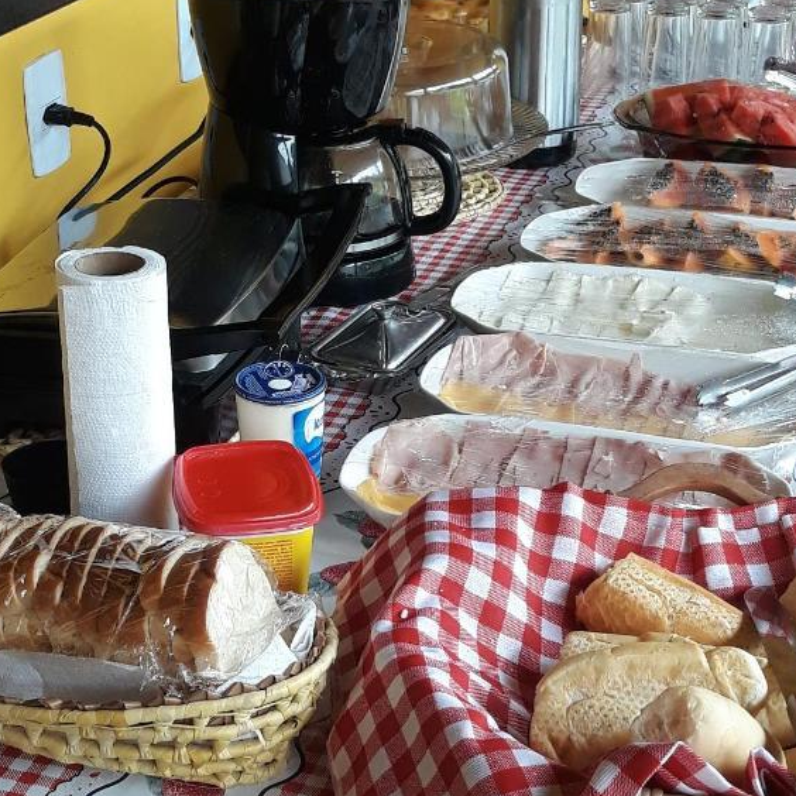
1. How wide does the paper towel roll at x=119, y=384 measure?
0.08 meters
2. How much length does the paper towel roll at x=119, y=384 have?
0.19 meters
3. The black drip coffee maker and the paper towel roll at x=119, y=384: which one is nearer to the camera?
the paper towel roll
